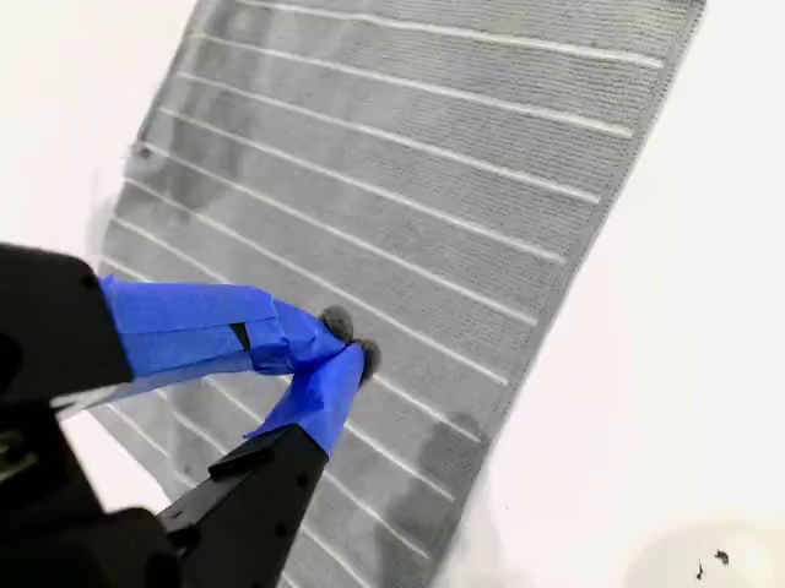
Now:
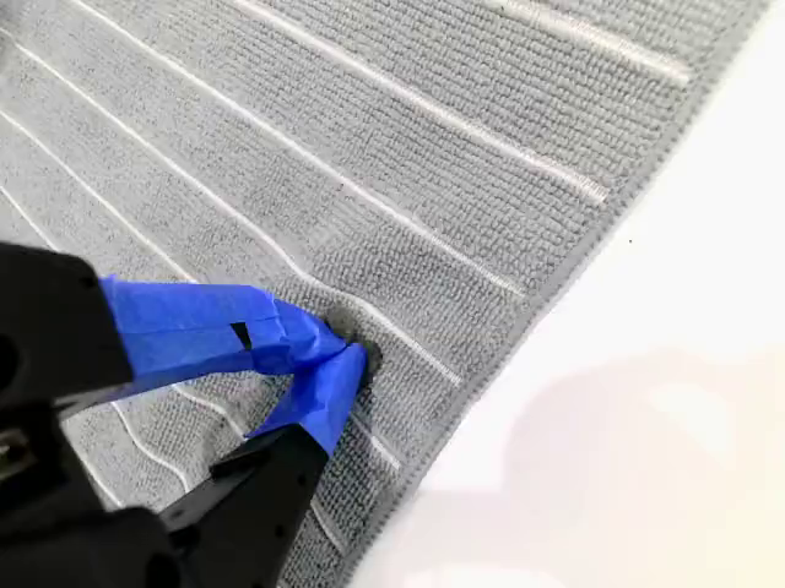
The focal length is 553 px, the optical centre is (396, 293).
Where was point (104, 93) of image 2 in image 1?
[280, 194]
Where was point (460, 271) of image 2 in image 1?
[543, 259]
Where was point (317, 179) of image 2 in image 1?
[441, 222]
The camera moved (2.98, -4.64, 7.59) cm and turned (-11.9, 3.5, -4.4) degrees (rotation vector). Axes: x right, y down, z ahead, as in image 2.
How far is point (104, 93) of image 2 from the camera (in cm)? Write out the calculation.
Same point in image 1: (280, 194)
Lens distortion: small
Corrected for the turn = (280, 194) rotated by (11.9, -3.5, 4.4) degrees = (249, 56)
Parallax in x = 249 - 104 = 145 px
Pixels from centre = 249 - 396 = -147 px
Depth = (focal length * move right - pixels from centre * move ahead) / parallax = (553 * 2.98 - (-147) * 7.59) / 145 = (1647.94 - (-1115.73)) / 145 = 2763.67 / 145 = 19.1 cm
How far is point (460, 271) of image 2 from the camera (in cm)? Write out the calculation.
Same point in image 1: (543, 259)
Lens distortion: small
Corrected for the turn = (543, 259) rotated by (11.9, -3.5, 4.4) degrees = (518, 152)
Parallax in y = 152 - 271 = -119 px
Pixels from centre = 152 - 293 = -141 px
Depth = (focal length * move down - pixels from centre * move ahead) / parallax = (553 * (-4.64) - (-141) * 7.59) / (-119) = (-2565.92 - (-1070.19)) / (-119) = -1495.73 / (-119) = 12.6 cm
